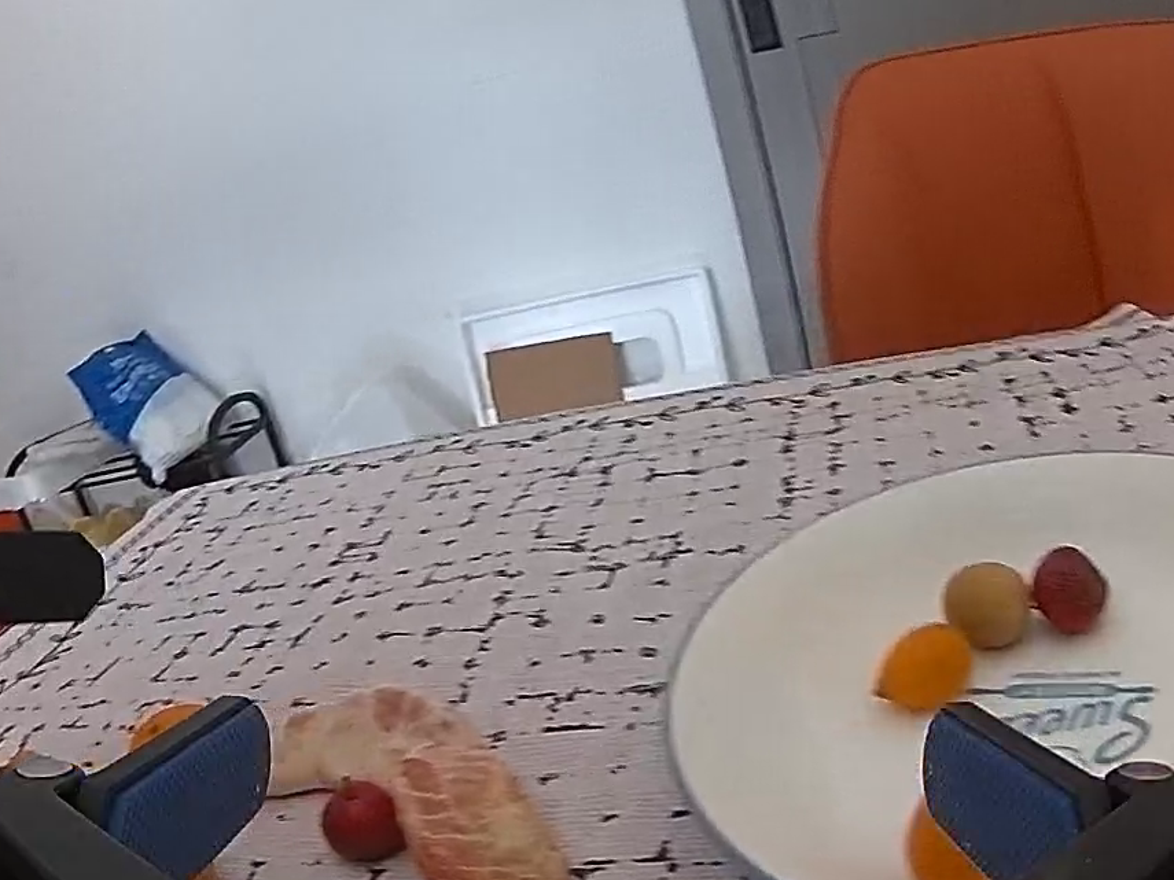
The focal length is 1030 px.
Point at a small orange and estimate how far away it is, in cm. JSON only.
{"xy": [923, 673], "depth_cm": 26.5}
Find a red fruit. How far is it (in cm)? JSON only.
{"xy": [1068, 586], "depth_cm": 27.6}
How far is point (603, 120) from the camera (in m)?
1.698
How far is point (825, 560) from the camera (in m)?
0.314
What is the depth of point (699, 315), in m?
1.784
